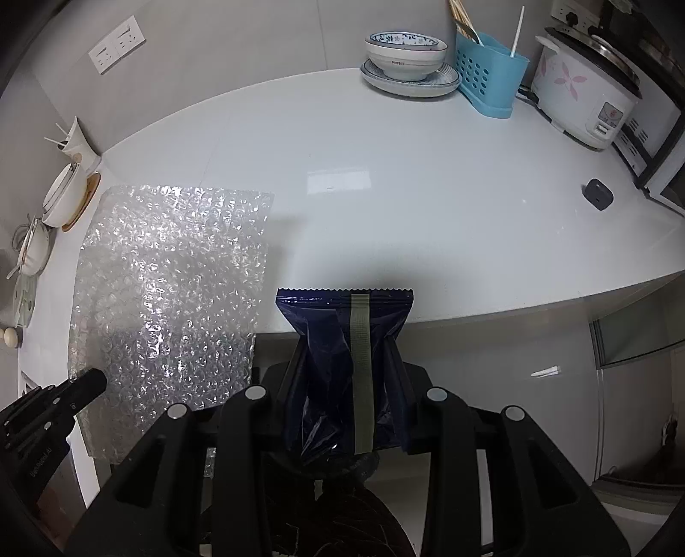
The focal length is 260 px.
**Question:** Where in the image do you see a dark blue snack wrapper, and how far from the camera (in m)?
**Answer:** [326, 343], 0.114 metres

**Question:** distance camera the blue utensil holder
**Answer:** around 0.288 metres

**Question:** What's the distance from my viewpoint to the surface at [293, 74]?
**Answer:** around 0.448 metres

